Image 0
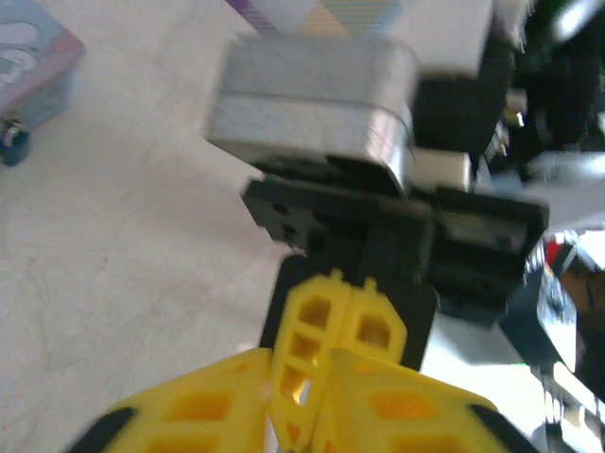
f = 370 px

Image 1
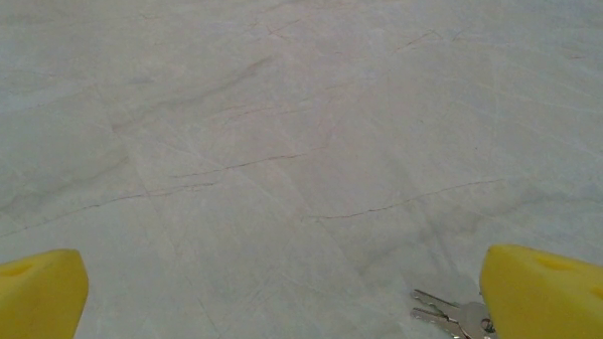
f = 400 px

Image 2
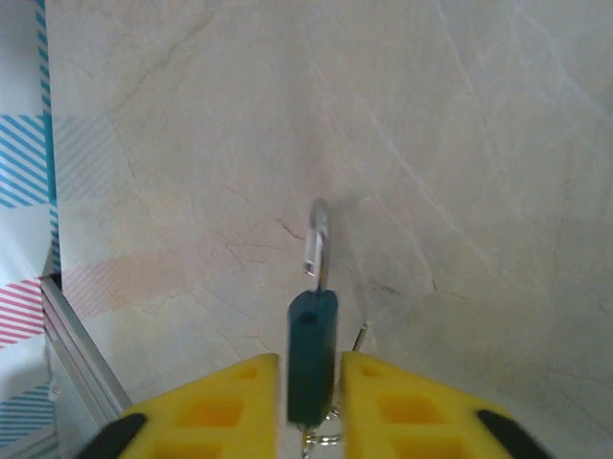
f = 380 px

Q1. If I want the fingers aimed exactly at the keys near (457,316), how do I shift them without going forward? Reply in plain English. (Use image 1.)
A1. Shift 64 mm right and 54 mm down.

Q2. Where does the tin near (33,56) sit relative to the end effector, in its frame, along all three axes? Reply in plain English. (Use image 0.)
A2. 205 mm left, 67 mm up and 247 mm forward in the gripper frame.

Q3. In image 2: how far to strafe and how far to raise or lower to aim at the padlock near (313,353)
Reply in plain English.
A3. Jog 1 mm right and 7 mm up.

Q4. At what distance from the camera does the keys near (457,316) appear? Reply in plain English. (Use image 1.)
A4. About 142 mm from the camera.

